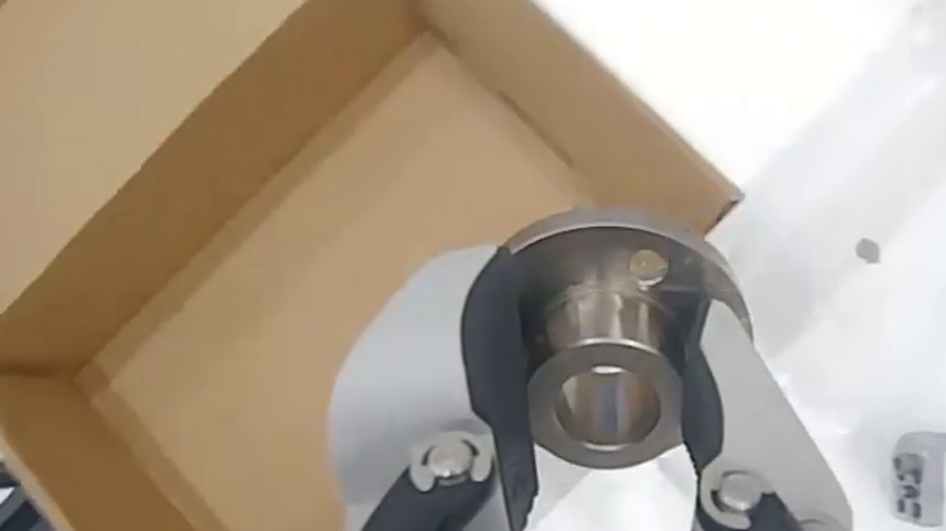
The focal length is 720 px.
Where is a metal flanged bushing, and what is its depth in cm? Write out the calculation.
Pixel: (615, 288)
Edges: (618, 211), (651, 460)
Size in the image = sqrt((651 - 618)^2 + (460 - 211)^2) = 251 px
Actual size ≈ 4.7 cm
Depth = focal length * actual size / size in the image = 720 * 4.7 / 251 = 13.5 cm
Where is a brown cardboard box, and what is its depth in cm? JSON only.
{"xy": [156, 96], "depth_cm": 35.5}
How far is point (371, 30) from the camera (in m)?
0.366
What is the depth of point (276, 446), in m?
0.383
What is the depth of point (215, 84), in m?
0.328
